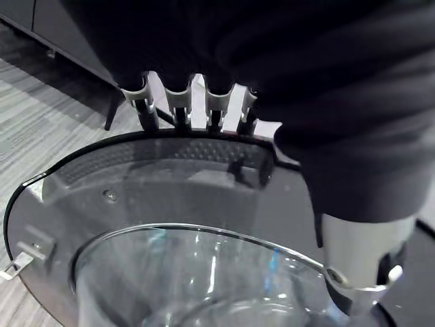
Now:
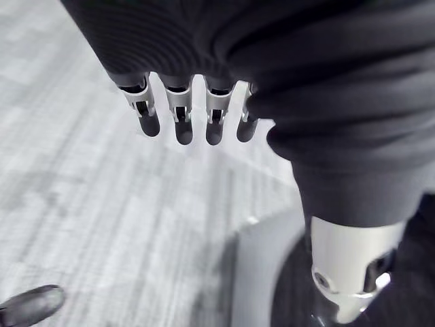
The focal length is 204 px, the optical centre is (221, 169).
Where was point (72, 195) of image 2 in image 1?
out of view
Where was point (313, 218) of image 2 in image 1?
on the gripper
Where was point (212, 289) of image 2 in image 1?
out of view
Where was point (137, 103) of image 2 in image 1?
on the gripper
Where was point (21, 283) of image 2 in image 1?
out of view
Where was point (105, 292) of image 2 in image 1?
out of view
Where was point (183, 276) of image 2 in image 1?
out of view
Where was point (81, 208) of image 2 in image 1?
out of view
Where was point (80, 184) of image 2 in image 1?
out of view
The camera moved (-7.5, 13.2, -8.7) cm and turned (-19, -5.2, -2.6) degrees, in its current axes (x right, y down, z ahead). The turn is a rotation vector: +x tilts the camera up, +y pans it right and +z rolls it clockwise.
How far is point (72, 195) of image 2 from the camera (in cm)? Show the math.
In image 1: out of view, so can't triangulate
Depth by eye ≈ 54.5 cm
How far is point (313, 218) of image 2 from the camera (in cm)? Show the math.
In image 1: it moves with the camera, so can't triangulate
Depth by eye ≈ 7.7 cm
